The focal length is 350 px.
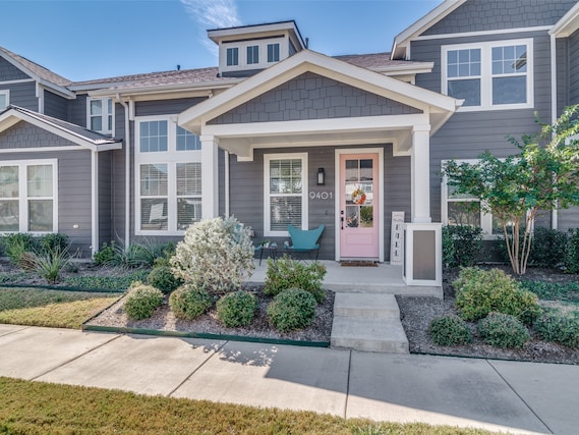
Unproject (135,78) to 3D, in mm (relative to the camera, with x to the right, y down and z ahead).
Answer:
(-4716, -4243, 10780)

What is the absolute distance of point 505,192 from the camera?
5925 millimetres

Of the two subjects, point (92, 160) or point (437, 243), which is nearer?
point (437, 243)

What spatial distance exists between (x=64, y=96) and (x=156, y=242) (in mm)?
5633

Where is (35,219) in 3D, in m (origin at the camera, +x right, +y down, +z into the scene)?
(-6.44, 0.05, 8.87)

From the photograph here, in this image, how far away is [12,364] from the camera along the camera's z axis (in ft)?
11.9

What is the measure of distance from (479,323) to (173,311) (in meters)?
3.95

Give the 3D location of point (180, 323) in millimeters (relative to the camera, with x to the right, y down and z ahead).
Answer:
(-1475, 1432, 4762)

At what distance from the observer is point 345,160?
7998mm

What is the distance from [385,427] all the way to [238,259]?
10.1ft

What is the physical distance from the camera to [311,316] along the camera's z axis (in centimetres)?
454

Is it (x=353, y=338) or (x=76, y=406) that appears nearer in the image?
(x=76, y=406)

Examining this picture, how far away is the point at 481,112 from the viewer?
26.1ft

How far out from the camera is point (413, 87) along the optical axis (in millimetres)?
5281

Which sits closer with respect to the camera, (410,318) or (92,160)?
(410,318)

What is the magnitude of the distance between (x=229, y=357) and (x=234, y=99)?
3990 millimetres

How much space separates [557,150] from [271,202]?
5463mm

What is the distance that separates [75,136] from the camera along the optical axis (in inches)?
329

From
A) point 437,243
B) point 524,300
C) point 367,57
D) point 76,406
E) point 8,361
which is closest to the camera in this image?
point 76,406

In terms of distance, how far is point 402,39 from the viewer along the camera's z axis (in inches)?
325

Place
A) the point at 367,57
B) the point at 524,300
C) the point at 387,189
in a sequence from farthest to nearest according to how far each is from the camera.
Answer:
1. the point at 367,57
2. the point at 387,189
3. the point at 524,300

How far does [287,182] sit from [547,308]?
5309 mm

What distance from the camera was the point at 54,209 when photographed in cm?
871
